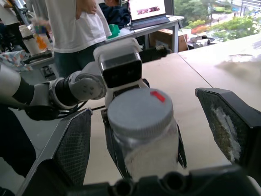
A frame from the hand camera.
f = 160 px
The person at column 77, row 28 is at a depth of 0.931 m.
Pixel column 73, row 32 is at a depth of 0.932 m.
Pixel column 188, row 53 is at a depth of 0.659 m.
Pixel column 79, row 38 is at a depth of 0.944 m.
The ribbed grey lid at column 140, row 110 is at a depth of 0.102 m.
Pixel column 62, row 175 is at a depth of 0.065 m.
